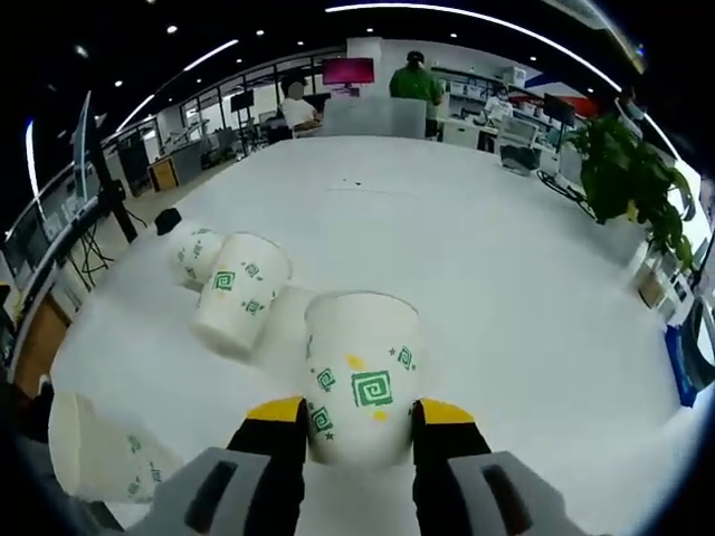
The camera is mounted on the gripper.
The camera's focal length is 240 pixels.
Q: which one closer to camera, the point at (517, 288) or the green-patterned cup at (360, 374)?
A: The green-patterned cup at (360, 374) is nearer the lens.
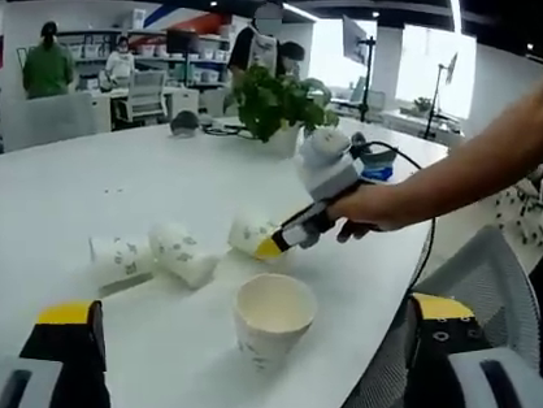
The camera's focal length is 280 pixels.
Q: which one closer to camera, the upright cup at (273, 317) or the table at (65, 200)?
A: The upright cup is nearer the lens.
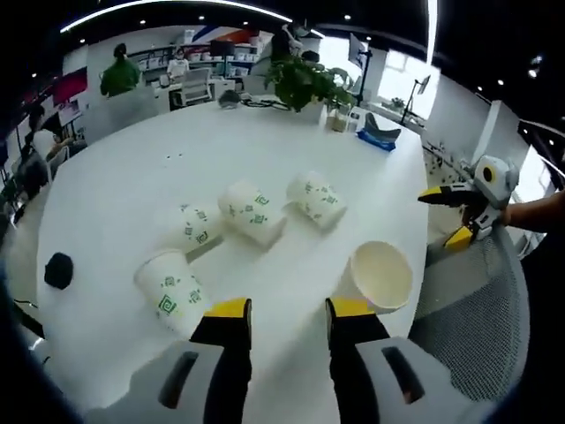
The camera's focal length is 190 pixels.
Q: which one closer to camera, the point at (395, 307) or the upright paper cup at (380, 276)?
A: The point at (395, 307) is nearer the lens.
